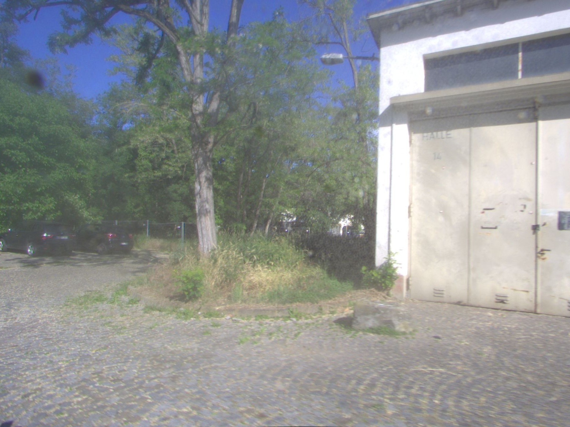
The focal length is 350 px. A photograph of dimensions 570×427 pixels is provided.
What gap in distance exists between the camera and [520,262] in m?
6.04

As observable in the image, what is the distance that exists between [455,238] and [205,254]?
6.03m

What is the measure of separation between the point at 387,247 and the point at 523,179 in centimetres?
270

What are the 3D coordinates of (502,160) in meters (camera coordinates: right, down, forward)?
(4.00, -0.93, 6.27)

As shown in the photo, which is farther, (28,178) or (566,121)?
(28,178)

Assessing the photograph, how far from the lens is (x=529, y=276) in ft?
19.5

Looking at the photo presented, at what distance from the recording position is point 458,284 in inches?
256

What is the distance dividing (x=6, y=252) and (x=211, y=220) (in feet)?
45.8

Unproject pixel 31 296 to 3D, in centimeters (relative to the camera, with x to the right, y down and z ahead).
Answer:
(-540, 172, 766)

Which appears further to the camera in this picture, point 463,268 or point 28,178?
point 28,178

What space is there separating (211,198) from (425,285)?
5.63 m

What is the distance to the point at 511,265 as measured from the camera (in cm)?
608

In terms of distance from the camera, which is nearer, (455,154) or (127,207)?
(455,154)

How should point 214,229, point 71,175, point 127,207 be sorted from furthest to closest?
point 127,207 > point 71,175 > point 214,229

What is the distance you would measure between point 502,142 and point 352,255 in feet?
18.3

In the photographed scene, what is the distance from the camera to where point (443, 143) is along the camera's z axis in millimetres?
6815

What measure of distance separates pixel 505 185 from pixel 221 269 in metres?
6.01

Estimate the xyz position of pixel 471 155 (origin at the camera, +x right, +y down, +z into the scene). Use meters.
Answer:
(3.56, -1.07, 6.53)

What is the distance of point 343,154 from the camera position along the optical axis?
14.7 meters

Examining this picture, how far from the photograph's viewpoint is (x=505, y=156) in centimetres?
625

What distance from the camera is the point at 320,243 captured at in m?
10.9

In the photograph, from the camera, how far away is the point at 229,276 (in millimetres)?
7159

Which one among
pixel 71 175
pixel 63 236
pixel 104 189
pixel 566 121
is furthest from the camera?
pixel 104 189
